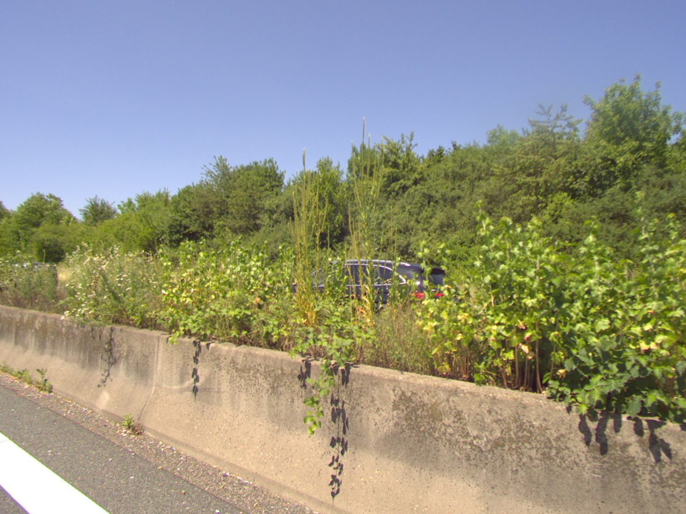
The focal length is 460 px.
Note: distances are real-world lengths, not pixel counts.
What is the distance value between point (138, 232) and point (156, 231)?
389cm

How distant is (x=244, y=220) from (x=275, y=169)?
6.03 meters

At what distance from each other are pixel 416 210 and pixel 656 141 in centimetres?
1287

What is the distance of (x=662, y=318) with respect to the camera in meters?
2.38

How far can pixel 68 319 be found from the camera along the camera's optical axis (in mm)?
5223

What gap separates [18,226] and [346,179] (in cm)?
6492

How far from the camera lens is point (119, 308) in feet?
15.9

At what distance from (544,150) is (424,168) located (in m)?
9.47

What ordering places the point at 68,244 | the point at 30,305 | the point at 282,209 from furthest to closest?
1. the point at 68,244
2. the point at 282,209
3. the point at 30,305

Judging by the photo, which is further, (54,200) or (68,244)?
(54,200)

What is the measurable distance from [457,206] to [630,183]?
29.4ft

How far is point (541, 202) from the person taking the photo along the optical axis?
2612 cm

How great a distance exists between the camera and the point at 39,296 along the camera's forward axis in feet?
24.4

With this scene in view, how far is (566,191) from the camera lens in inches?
1045

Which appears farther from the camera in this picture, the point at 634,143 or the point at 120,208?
the point at 120,208

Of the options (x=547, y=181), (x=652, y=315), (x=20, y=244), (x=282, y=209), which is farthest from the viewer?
(x=20, y=244)

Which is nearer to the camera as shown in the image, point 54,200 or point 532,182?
point 532,182

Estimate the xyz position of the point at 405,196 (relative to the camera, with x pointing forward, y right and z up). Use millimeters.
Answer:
(31815, 4300, 4043)

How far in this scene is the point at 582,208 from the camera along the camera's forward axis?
23.3 metres

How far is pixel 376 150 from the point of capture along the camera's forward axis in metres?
3.60

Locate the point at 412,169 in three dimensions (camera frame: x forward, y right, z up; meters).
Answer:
(33.67, 5.05, 6.22)

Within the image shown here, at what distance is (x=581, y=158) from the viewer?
25790 mm

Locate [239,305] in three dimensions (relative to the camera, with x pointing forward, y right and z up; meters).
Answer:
(4.33, -0.99, -0.45)
